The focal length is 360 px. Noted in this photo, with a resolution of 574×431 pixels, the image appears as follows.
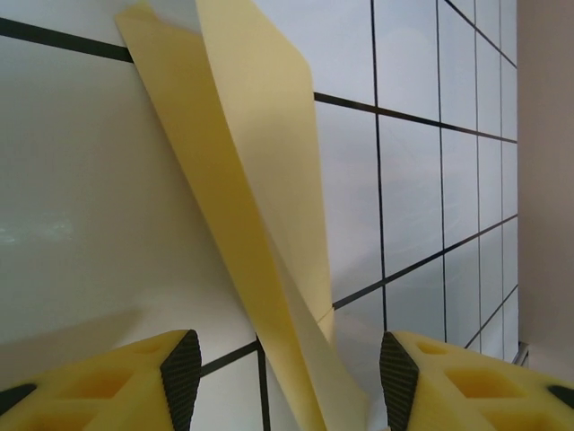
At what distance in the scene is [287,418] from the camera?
15.2cm

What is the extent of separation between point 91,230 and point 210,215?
36 mm

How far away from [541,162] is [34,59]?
0.631 meters

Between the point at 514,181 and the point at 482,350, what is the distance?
240 millimetres

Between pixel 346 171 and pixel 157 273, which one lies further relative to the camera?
pixel 346 171

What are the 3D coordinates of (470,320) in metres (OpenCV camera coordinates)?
(0.179, 0.099, 0.340)

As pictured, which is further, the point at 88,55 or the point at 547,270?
the point at 547,270

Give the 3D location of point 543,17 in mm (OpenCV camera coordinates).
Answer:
(374, -290, 510)

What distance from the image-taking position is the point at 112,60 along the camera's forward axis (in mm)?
97

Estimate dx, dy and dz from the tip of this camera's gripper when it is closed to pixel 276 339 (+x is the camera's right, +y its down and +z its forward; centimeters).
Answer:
(-0.5, 1.3, 4.2)

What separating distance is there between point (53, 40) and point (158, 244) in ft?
0.193

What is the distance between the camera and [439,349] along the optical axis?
7.8 centimetres

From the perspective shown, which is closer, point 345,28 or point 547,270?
point 345,28

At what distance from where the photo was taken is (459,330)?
0.316 meters

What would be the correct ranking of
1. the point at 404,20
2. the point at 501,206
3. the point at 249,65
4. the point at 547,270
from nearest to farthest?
the point at 249,65
the point at 404,20
the point at 501,206
the point at 547,270

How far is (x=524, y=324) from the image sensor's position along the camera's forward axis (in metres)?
0.568

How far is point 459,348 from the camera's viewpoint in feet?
0.260

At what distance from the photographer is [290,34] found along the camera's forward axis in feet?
0.487

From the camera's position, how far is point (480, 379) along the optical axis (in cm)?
7.1

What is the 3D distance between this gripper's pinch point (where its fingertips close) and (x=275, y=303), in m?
0.037

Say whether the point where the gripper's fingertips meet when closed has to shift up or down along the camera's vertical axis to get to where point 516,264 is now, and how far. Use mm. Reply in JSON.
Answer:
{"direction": "down", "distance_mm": 31}

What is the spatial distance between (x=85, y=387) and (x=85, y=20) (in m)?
0.089

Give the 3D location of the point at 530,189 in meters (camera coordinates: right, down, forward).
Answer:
(0.377, -0.044, 0.540)

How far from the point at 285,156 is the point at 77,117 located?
78 mm

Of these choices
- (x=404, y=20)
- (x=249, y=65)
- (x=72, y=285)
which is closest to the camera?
(x=72, y=285)

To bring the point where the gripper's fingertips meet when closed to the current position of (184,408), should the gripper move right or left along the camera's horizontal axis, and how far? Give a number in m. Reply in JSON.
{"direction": "left", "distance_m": 0.025}

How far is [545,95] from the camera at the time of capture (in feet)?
1.696
